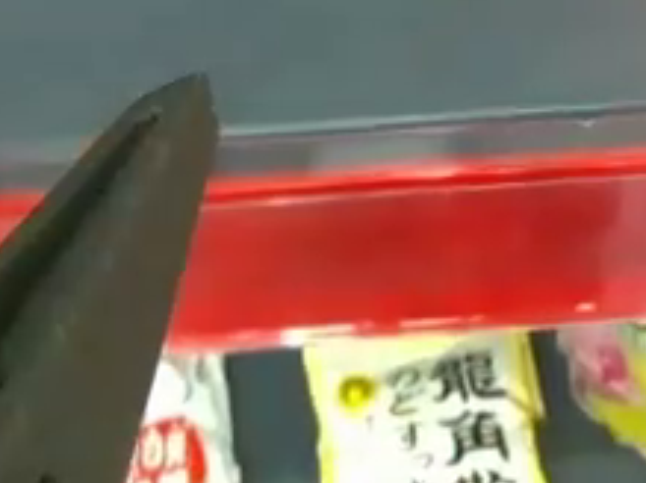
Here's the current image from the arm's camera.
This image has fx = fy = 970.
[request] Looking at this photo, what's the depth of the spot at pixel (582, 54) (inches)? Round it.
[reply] 8 in.
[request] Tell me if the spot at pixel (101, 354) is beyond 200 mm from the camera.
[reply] No.
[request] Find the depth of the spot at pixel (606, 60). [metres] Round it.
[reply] 0.21 m.
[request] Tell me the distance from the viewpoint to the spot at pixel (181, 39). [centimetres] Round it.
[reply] 24 cm.
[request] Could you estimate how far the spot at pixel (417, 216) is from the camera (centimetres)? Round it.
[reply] 21 cm.
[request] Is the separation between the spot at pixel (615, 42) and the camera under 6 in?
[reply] No.
